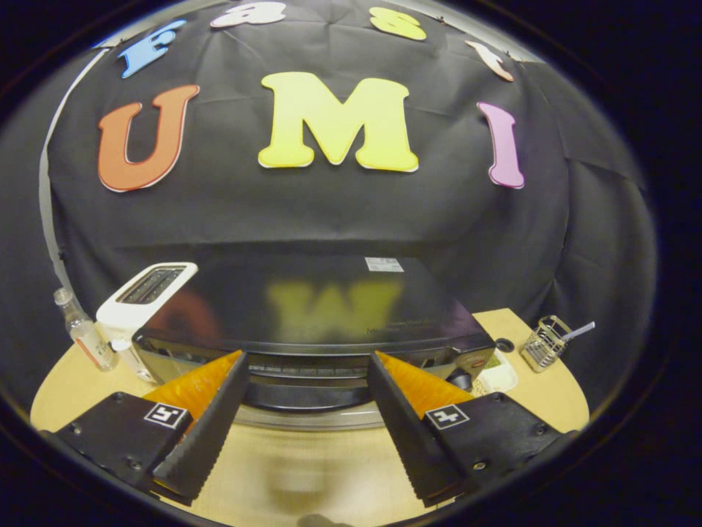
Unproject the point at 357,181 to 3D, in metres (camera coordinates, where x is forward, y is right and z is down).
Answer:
(0.486, 0.020, -0.203)

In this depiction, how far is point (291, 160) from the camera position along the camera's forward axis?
1.450ft

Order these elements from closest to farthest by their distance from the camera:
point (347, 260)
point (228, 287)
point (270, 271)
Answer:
point (228, 287) < point (270, 271) < point (347, 260)

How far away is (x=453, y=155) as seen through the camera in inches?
19.37

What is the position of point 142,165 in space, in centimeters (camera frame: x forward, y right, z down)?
(33.6, -47.3, -27.5)

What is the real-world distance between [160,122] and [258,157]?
0.986 feet

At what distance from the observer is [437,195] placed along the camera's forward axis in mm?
522

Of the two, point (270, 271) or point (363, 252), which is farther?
point (363, 252)

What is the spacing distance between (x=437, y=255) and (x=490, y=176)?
0.987 feet

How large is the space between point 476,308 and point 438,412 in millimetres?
708

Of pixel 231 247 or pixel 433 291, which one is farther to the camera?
pixel 231 247

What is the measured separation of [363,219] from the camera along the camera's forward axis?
0.51m

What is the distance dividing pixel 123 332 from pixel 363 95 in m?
0.70

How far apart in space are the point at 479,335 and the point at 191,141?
629 mm

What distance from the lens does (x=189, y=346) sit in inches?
5.61

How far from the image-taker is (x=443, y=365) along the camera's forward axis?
177 millimetres

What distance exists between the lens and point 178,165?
0.37 metres

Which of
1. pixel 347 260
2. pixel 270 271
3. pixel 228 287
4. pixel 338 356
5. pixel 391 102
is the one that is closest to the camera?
pixel 338 356

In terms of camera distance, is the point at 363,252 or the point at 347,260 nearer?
the point at 347,260

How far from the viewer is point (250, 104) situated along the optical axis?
1.210 ft

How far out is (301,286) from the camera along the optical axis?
260 millimetres

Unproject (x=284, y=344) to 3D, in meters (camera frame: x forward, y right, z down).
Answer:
(0.166, -0.049, 0.071)

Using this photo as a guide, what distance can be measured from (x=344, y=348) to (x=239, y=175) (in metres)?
0.45
